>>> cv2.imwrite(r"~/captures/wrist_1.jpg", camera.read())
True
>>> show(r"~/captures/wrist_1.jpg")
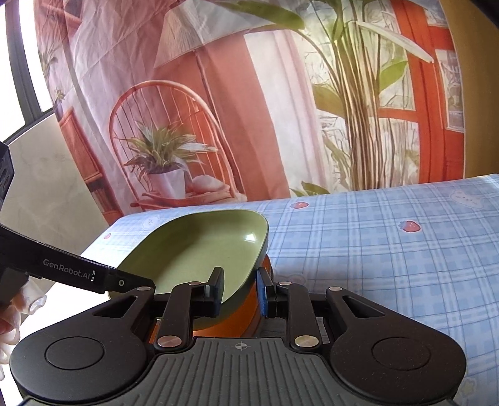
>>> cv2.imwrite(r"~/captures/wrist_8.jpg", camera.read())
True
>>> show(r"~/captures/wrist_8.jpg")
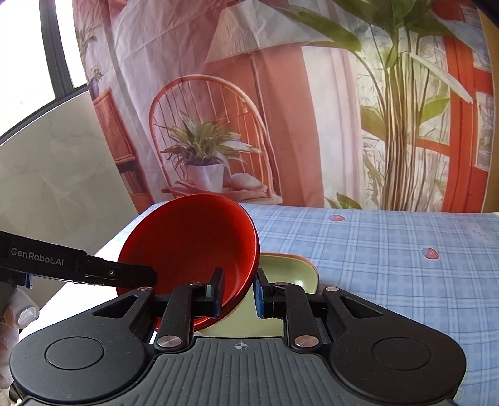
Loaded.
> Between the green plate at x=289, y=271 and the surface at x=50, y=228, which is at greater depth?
the surface at x=50, y=228
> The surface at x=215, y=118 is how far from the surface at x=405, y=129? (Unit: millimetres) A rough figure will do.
about 436 millimetres
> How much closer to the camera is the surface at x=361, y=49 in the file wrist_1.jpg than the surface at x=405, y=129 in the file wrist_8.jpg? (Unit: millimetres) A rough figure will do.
61 millimetres
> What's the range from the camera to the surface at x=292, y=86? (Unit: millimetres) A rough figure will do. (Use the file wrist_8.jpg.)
about 411 millimetres
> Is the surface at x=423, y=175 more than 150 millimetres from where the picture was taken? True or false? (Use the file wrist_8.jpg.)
true
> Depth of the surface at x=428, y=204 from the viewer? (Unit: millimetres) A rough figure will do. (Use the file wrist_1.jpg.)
about 264 millimetres
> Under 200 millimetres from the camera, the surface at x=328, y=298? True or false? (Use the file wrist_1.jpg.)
true
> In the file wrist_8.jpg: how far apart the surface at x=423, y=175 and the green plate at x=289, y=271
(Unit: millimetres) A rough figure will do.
about 347 millimetres
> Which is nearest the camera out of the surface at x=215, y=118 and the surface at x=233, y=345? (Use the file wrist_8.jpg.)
the surface at x=233, y=345
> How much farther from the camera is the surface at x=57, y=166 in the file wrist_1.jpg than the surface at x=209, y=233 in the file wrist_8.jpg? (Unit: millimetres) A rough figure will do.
677 millimetres
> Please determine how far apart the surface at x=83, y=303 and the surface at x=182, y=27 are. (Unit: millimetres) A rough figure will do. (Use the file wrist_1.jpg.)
about 579 millimetres
